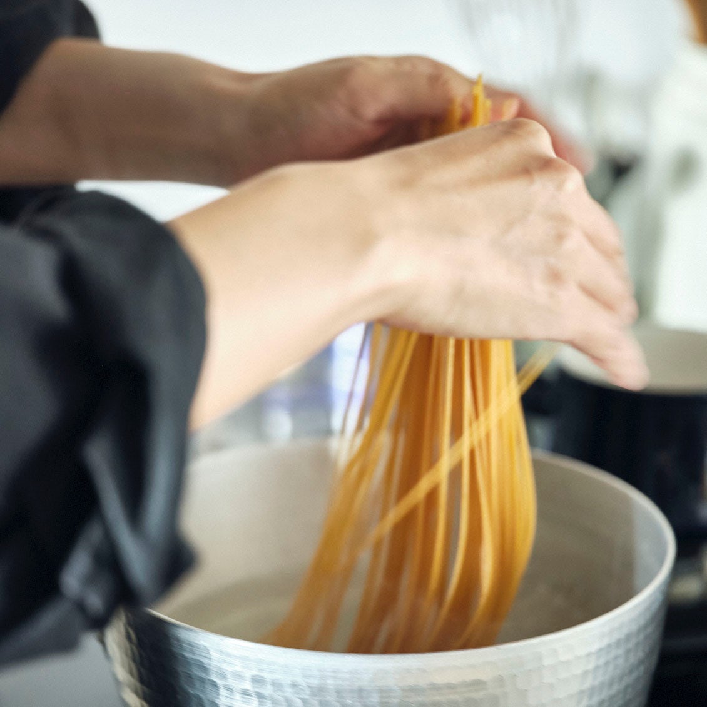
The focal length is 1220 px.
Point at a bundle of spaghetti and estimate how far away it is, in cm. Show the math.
Location: (422, 496)
Endpoints: (388, 649), (482, 89)
Span in the image = sqrt((482 - 388)**2 + (649 - 89)**2) = 568 px
True span ~ 22.0 cm
Depth = focal length * true span / span in the image = 1220 * 22.0 / 568 = 47.3 cm
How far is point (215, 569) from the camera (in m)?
0.524
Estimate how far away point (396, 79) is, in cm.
48.5
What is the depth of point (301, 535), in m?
0.542
